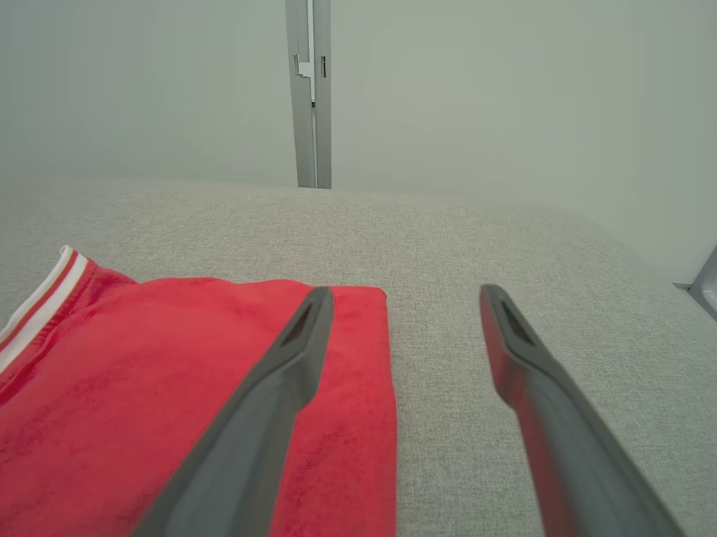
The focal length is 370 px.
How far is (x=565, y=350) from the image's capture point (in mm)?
263

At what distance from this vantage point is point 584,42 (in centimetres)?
56.6

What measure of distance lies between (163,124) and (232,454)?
769 millimetres

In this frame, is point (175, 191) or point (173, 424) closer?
point (173, 424)

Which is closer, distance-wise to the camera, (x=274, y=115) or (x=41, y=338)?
(x=41, y=338)

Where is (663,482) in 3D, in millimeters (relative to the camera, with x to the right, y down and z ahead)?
(174, 123, 188)

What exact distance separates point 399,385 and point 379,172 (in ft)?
1.823

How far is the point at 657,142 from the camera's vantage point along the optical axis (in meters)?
0.653

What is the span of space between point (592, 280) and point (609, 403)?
0.486 ft

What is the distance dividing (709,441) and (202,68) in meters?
0.789

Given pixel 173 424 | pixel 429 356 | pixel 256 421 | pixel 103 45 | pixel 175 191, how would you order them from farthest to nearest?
pixel 103 45
pixel 175 191
pixel 429 356
pixel 173 424
pixel 256 421

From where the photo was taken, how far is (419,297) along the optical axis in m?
0.302

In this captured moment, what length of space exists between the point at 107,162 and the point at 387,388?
780 millimetres

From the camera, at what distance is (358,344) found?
22.3 centimetres

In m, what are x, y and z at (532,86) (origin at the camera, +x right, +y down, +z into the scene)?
(0.305, -0.322, 0.610)

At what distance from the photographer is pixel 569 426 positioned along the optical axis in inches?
2.51

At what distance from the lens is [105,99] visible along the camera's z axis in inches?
26.25

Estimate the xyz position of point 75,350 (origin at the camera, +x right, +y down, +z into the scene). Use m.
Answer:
(-0.149, 0.043, 0.201)

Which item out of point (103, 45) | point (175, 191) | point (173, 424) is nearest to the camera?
point (173, 424)

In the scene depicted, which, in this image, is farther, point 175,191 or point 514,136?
point 514,136

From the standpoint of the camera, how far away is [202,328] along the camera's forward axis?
21.9 cm

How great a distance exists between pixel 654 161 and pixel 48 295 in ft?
3.056

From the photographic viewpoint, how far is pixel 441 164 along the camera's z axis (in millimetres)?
703
